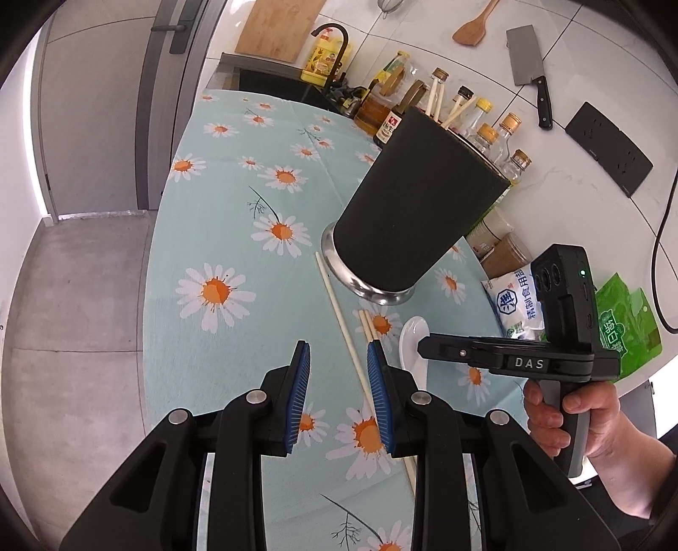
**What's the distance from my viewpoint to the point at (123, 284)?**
The camera is 89.4 cm from the point at (123, 284).

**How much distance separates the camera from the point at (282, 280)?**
Maybe 22.0 cm.

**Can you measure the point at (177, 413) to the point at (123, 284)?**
About 125.9 cm.

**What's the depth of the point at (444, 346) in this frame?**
Roughly 19.4 cm from the viewpoint.

